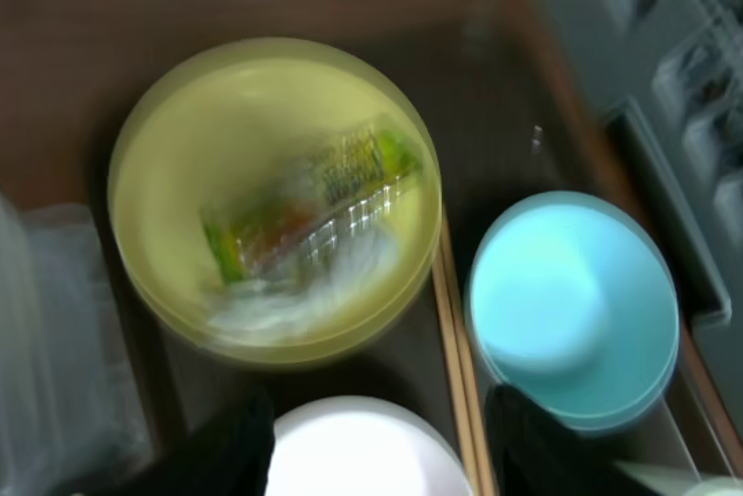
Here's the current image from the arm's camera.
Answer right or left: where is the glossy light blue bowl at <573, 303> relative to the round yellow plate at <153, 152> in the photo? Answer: right
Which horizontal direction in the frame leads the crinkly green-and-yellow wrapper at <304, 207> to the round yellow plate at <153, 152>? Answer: left
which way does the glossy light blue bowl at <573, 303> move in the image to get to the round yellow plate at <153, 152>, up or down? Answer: up
